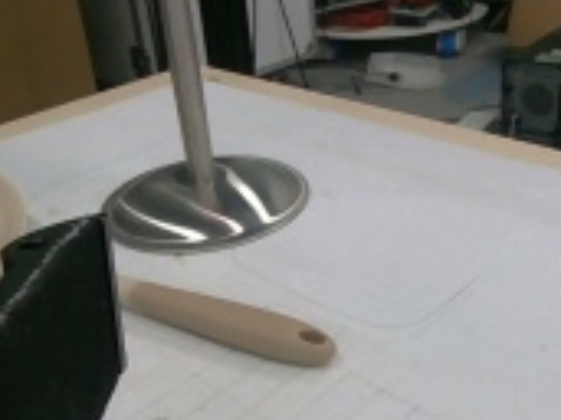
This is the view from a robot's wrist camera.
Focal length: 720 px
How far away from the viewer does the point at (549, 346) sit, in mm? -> Approx. 340 mm
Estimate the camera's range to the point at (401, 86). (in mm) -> Approx. 2713 mm
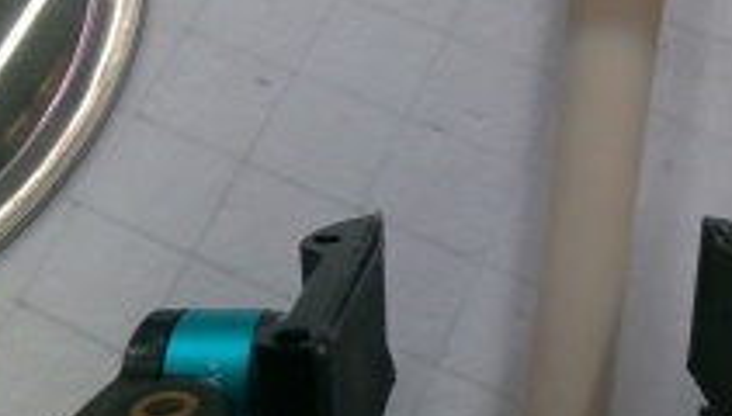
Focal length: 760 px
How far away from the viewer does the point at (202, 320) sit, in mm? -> Approx. 83 mm
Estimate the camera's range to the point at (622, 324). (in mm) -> Approx. 124 mm
